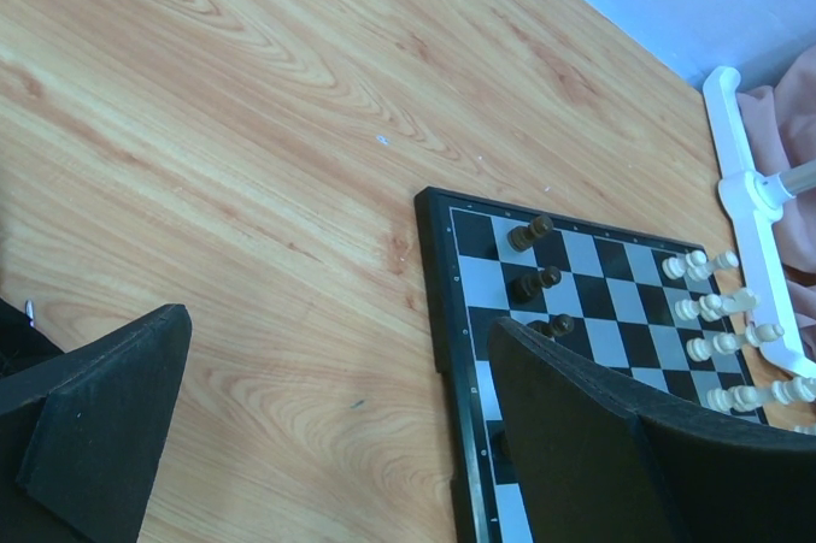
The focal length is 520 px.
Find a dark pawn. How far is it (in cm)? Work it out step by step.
Position in the image: (523, 236)
Edge pixels: (510, 244), (553, 222)
Apparent size = sqrt((553 - 510)**2 + (244 - 222)**2) = 48 px
Real size ~ 2.9 cm
Depth = focal length * real size / apparent size = 520 * 2.9 / 48 = 31.4 cm
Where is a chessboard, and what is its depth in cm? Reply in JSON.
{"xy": [616, 293], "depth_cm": 35.9}
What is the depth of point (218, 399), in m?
0.234
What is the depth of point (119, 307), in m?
0.231
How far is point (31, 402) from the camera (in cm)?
7.7
